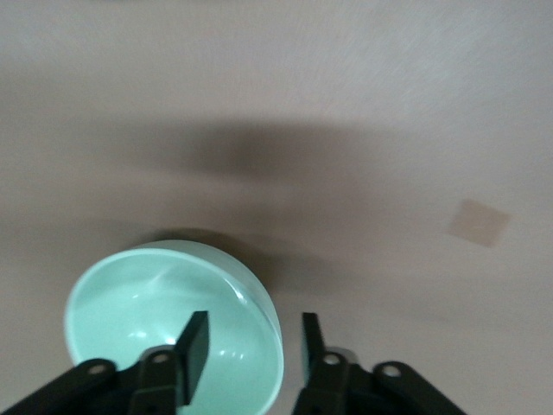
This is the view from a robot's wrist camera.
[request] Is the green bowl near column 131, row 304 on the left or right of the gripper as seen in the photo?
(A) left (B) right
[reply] A
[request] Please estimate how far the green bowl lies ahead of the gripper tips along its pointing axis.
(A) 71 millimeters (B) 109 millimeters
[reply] A
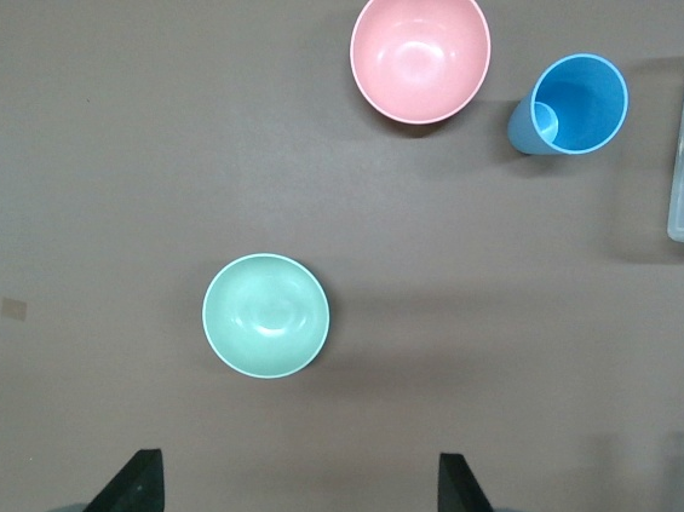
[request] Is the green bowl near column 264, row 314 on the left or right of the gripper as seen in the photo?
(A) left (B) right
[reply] A
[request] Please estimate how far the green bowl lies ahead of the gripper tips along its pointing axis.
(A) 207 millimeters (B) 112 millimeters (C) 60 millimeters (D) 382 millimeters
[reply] D
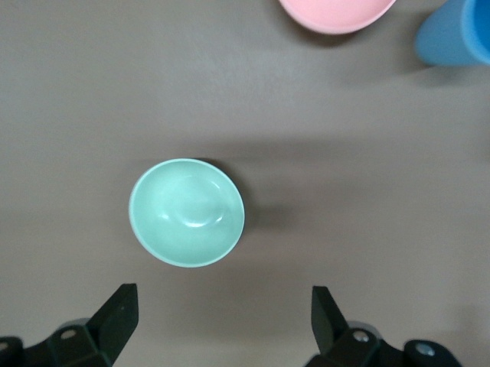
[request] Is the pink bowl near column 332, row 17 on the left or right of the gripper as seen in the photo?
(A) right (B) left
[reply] A
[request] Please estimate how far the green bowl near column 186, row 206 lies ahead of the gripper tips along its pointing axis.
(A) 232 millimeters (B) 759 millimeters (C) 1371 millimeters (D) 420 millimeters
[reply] A
